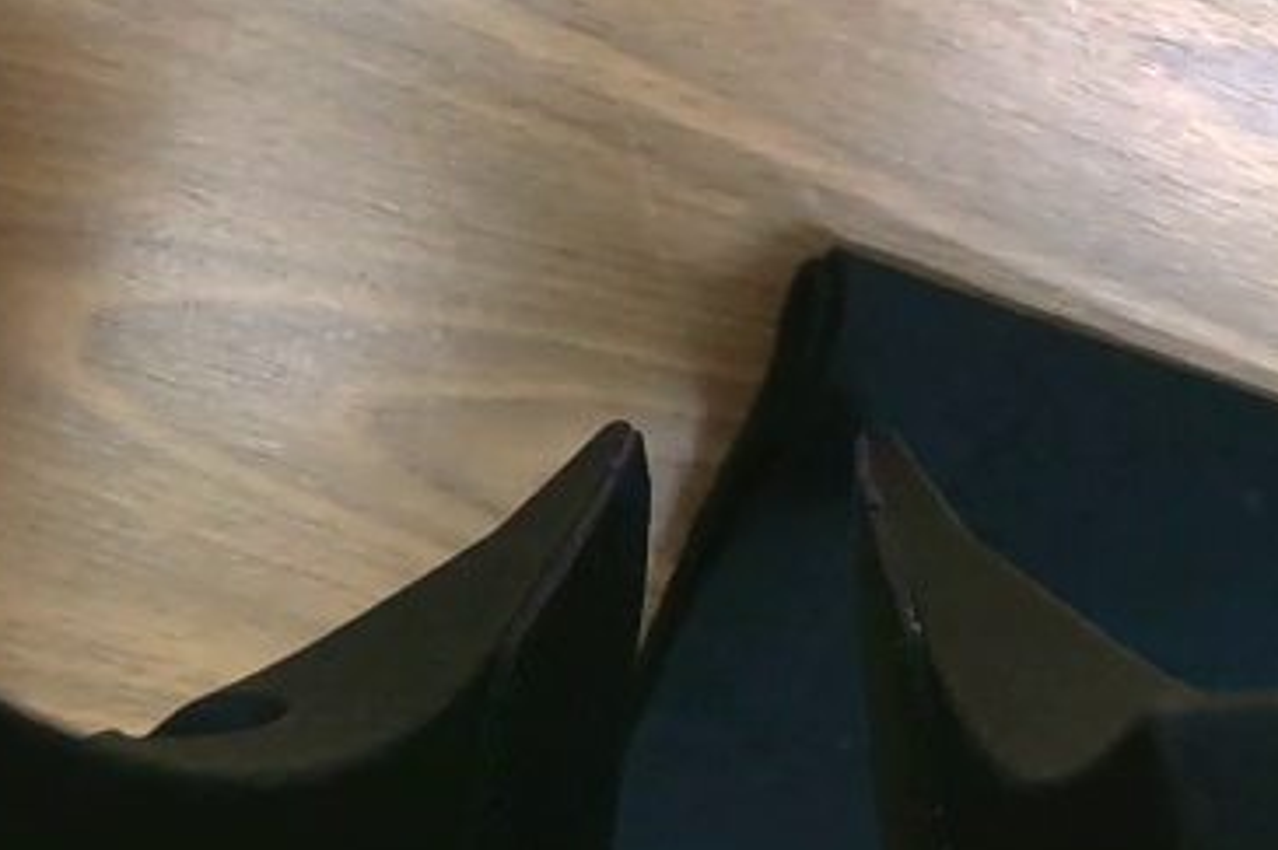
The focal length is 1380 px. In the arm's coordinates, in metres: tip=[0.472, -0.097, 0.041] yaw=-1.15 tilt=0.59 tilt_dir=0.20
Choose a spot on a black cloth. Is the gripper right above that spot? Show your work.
Black cloth: pixel (1262, 543)
Going straight down, the gripper lands at: (724, 391)
Gap right in the picture ≈ 0.071 m
Gap up in the picture ≈ -0.024 m
Picture right, in the arm's axes = (cos(yaw), sin(yaw)) = (cos(-1.15), sin(-1.15)) = (0.408, -0.913)
Picture up, in the arm's axes = (-sin(yaw), cos(yaw)) = (0.913, 0.408)
Move = gap right × picture right + gap up × picture up = 0.071 × (0.408, -0.913) + (-0.024) × (0.913, 0.408) = (0.007, -0.075) m
New position = tip + move = (0.472, -0.097) + (0.007, -0.075) = (0.479, -0.172) m
Distance to move = √(0.007² + (-0.075)²) = 0.075 m
Lined up (within 0.02 m)? 0.075 ≥ 0.02, so no
